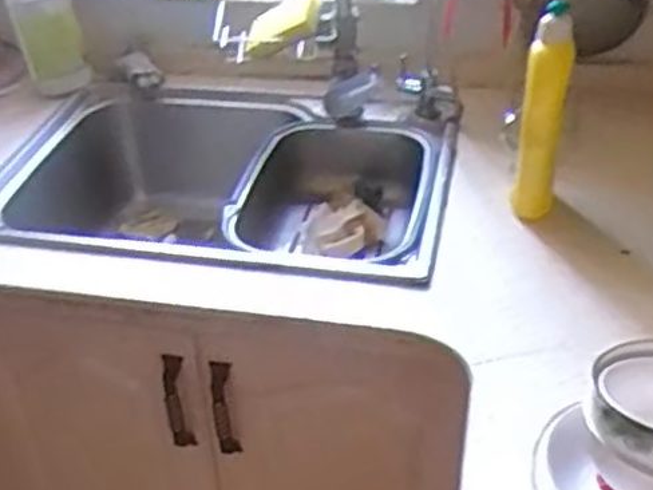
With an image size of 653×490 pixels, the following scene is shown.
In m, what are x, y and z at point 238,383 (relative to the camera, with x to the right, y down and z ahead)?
(-0.110, 0.174, 1.070)

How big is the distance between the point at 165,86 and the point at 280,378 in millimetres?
539

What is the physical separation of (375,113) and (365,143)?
0.059 meters

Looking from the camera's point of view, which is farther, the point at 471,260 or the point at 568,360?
the point at 471,260

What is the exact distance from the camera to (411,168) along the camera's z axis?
4.113 feet

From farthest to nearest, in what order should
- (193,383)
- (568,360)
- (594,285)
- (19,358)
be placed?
(19,358) → (193,383) → (594,285) → (568,360)

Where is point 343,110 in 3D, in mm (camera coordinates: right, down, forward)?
(24, -193, 1257)

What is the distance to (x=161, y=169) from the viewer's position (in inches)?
53.51

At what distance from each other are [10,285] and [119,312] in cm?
13.7

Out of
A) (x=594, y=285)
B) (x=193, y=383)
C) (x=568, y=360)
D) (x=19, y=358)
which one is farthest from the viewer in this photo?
(x=19, y=358)

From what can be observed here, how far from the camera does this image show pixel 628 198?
1.173m

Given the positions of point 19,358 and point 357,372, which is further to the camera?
point 19,358

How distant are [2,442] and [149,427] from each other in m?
0.297

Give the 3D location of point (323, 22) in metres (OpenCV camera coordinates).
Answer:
(-0.005, -0.302, 1.189)

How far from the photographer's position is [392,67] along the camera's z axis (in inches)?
49.09

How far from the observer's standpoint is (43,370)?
3.917 ft

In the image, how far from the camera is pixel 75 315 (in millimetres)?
1061

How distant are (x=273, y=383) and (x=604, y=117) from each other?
63.1 centimetres

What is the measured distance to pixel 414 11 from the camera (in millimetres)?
1223

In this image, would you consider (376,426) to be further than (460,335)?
Yes

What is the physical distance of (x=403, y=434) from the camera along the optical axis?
107.3 centimetres

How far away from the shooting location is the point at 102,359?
1.110 meters

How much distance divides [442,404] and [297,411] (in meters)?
0.185
